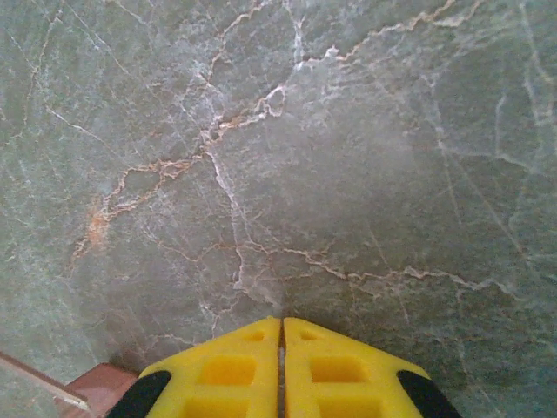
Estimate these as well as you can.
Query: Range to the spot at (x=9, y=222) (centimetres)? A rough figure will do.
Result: 15 cm
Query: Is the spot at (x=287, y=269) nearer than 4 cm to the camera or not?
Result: no
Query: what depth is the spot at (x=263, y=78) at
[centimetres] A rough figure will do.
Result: 8 cm
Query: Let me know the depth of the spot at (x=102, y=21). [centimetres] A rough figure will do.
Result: 10 cm
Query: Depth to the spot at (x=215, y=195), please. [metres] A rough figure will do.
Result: 0.09 m
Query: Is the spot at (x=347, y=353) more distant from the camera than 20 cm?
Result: no
